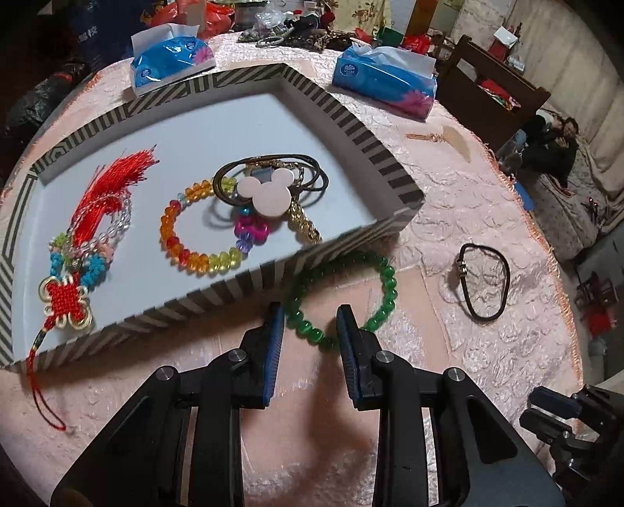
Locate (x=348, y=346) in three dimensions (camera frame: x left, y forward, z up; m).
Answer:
(-0.015, 0.087, -0.035)

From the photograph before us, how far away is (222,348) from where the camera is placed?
0.374ft

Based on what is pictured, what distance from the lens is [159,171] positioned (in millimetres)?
160

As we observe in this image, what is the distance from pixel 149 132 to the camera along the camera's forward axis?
0.596ft

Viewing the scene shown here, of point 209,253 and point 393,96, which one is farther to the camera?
point 393,96

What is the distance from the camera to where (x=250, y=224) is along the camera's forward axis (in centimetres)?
14.4

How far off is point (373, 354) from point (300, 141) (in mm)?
175

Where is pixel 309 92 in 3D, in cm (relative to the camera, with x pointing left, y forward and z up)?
(-0.1, 19.3, 15.7)

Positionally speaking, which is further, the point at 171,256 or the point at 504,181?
the point at 504,181

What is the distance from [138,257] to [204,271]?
5.1cm

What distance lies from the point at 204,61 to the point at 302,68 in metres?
0.153

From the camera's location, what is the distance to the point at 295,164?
17.1 centimetres

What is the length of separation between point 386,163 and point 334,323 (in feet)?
0.355

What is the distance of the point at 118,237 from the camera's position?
5.14 inches

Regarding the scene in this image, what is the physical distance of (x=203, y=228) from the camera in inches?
5.59

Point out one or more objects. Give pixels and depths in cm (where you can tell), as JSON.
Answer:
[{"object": "striped cardboard tray", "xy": [218, 289], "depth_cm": 9.7}, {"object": "green glass-bead bracelet", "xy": [384, 281]}]

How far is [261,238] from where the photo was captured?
0.466 ft

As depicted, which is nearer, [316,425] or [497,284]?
[316,425]
